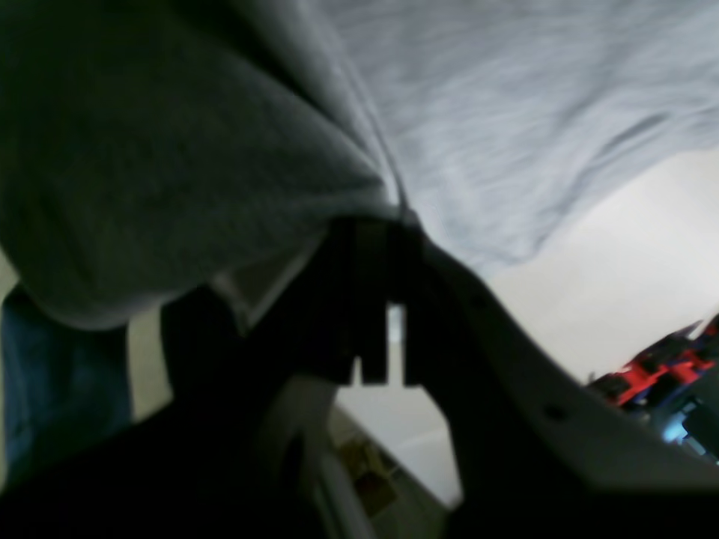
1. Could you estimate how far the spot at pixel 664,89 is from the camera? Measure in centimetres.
~22.0 centimetres
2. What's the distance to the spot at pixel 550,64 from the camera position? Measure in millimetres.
~182 millimetres
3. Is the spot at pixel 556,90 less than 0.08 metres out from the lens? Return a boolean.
false
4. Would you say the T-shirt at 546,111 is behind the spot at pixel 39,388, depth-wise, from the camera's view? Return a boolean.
false
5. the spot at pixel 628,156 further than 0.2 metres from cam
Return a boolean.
true
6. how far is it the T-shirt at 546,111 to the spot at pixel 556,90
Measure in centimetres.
~1.0 centimetres
